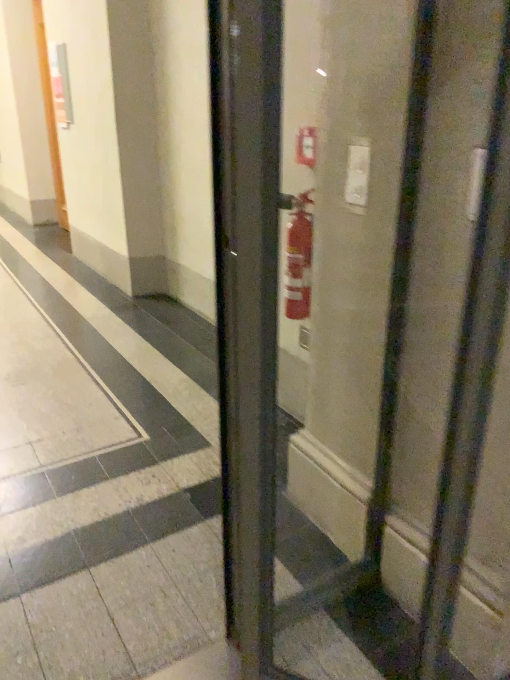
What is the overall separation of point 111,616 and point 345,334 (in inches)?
40.7

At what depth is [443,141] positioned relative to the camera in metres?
1.12

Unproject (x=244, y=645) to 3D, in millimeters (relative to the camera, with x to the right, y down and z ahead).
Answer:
(-25, 819, 1479)

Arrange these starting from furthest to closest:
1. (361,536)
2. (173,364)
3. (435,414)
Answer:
(173,364), (361,536), (435,414)

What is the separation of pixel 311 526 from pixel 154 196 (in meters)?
2.87

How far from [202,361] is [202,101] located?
1580 millimetres

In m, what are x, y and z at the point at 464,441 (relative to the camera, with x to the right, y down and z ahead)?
(0.34, 0.17, 0.90)

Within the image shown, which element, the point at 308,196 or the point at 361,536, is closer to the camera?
the point at 361,536

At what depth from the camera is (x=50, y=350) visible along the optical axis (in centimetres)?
336

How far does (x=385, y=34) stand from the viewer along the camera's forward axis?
51.9 inches

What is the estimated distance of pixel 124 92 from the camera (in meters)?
3.97

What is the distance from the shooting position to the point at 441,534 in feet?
3.28

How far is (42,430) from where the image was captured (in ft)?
8.23

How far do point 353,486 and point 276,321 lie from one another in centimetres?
95

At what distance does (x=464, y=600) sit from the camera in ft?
4.39

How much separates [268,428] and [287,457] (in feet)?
3.15

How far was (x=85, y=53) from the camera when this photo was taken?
4.29 meters

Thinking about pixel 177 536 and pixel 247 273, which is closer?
pixel 247 273

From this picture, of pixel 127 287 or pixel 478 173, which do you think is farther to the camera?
pixel 127 287

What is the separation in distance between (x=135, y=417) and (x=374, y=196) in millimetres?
1642

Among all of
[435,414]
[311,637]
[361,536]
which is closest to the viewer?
[435,414]

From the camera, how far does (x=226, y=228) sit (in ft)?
3.63

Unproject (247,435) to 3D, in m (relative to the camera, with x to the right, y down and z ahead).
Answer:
(-0.01, 0.21, 1.15)
